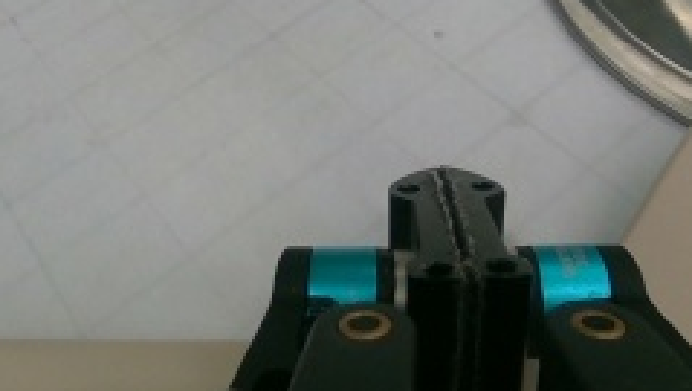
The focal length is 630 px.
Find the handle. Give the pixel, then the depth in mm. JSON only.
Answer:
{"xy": [27, 383], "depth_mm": 97}

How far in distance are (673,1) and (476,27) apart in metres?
0.044

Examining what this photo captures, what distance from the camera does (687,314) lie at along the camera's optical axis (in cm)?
9.1

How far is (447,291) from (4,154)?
0.394 ft

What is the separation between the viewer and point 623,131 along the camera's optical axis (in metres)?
0.127

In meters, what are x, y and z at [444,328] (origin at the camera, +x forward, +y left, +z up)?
(0.070, -0.011, -0.015)

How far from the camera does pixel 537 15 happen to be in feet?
0.486

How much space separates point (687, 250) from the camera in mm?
91

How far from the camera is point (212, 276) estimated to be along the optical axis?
0.399 feet

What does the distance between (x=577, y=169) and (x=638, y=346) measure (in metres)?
0.070

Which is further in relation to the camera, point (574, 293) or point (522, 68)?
point (522, 68)

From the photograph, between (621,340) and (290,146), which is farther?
(290,146)

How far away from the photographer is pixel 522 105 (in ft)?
0.440

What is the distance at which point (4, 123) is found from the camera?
0.500 ft

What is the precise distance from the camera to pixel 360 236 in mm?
122

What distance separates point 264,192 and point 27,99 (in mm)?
69

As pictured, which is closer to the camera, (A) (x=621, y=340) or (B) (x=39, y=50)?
(A) (x=621, y=340)

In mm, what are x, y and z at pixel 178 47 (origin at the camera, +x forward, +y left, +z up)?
(158, 41, 37)
